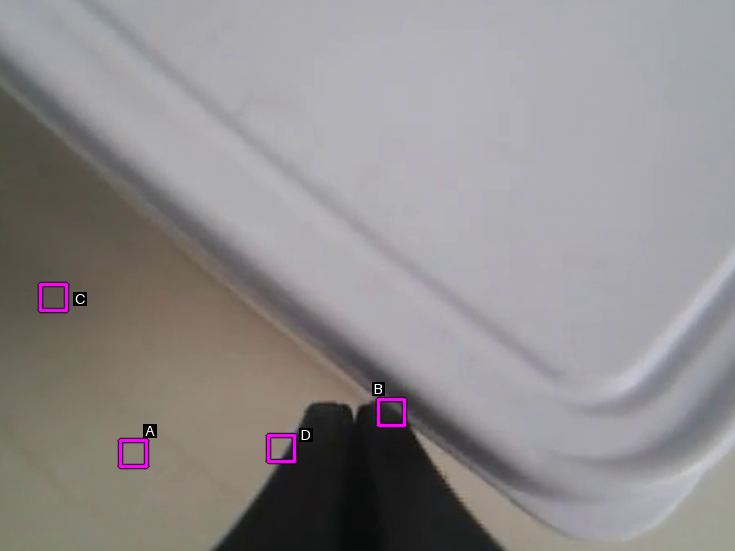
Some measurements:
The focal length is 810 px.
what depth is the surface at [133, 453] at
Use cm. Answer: 17.4
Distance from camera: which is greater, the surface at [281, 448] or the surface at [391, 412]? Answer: surface at [281, 448]
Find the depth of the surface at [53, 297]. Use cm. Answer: 17.7
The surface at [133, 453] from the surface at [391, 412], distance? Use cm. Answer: 8.3
